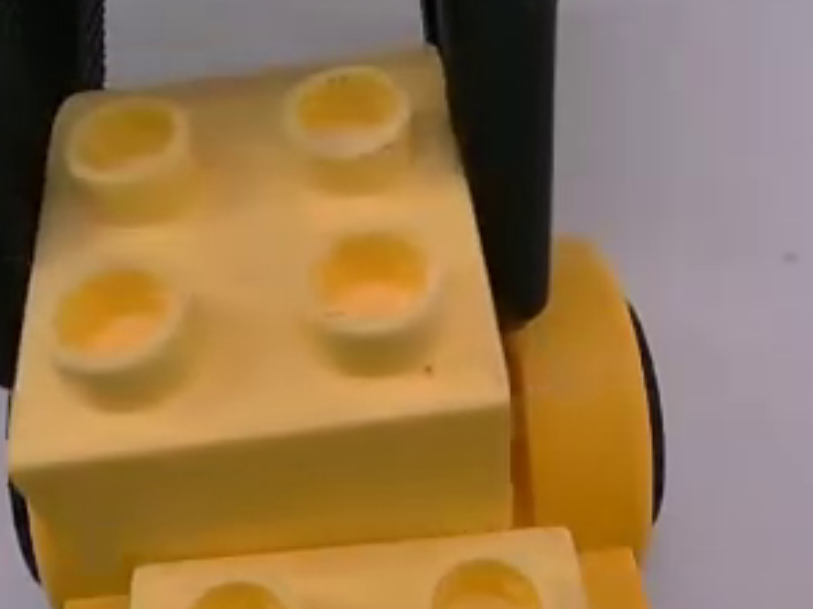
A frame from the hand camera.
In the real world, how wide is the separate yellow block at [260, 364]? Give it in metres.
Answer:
Approximately 0.034m.
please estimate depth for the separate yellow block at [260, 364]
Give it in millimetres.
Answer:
76mm.
